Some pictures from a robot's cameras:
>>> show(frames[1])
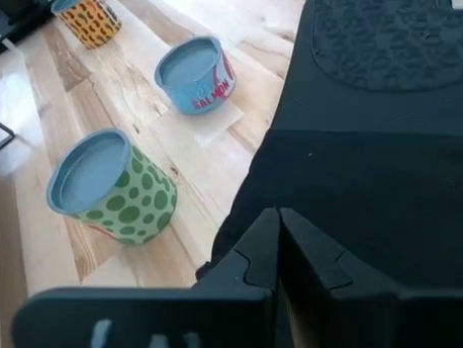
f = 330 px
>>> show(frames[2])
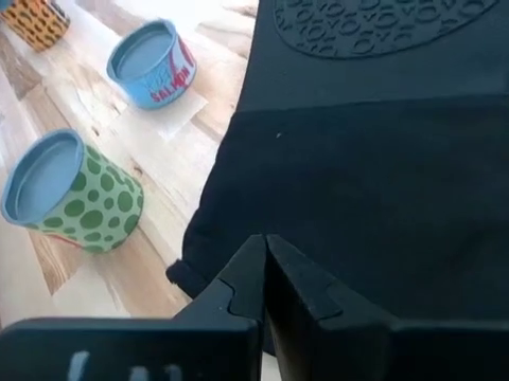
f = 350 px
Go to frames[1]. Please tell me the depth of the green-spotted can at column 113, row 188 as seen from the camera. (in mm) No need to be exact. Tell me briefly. Roughly 195 mm.
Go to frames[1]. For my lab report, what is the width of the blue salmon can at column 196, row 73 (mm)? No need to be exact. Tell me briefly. roughly 60 mm
